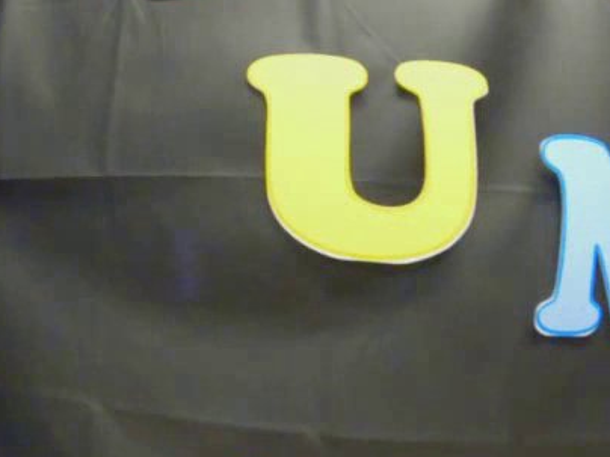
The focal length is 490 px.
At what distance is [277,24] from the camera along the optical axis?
2.348 ft

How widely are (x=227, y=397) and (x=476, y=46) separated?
0.722 meters

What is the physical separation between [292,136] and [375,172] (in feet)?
0.431

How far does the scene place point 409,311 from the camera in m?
0.666

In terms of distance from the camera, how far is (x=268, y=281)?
2.227ft

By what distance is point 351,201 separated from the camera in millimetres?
678

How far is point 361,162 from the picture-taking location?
0.693 m

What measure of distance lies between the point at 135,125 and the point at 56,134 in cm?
14.3

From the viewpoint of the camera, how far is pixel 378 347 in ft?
2.186

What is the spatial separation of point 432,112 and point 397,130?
6.3 centimetres

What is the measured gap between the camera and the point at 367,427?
0.661 m

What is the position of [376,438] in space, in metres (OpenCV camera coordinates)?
(0.132, 0.339, 0.659)

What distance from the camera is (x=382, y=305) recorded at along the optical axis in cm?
67.0

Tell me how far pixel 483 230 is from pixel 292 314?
31.2 centimetres

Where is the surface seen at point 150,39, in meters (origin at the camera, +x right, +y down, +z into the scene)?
(-0.228, -0.364, 0.724)

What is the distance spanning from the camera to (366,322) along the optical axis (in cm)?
67.0

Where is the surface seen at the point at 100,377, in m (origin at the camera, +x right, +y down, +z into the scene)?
(-0.307, 0.266, 0.663)

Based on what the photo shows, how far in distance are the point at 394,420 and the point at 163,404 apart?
0.354m
